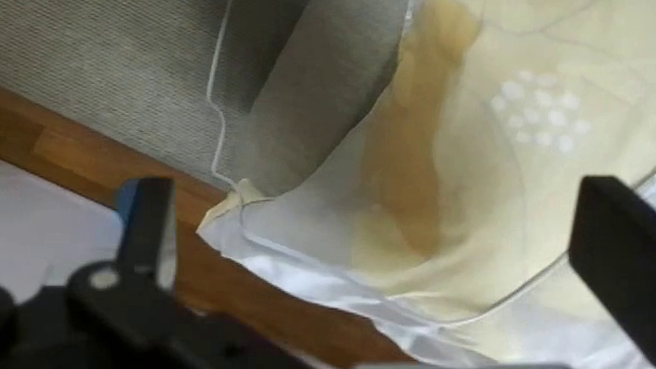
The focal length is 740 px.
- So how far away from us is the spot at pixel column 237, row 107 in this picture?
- Somewhere near 126 cm.
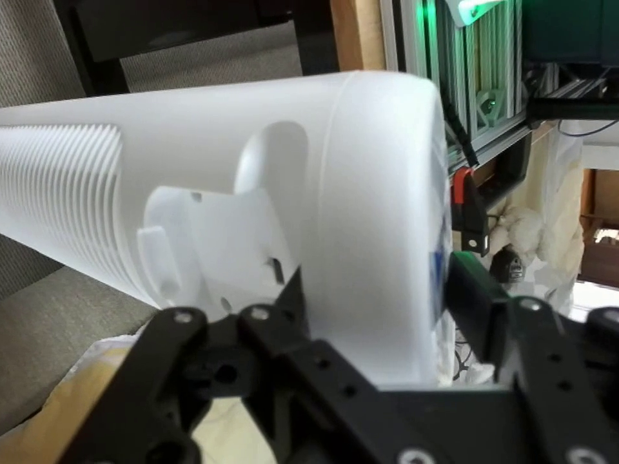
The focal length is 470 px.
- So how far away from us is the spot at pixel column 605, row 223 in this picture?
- Somewhere near 371 cm.
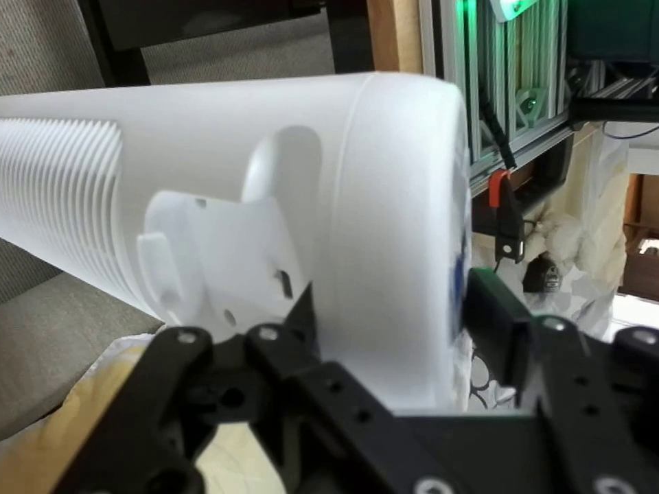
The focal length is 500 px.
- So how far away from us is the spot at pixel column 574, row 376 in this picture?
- Somewhere near 10 cm.
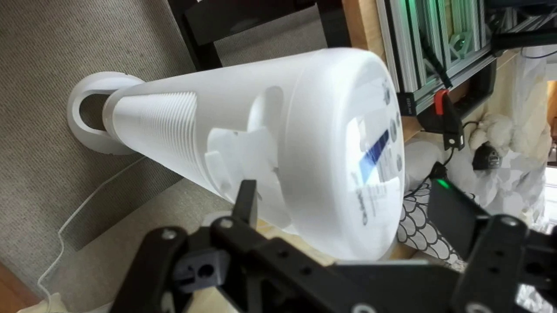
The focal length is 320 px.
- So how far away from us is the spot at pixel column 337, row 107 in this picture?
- Somewhere near 14 cm.
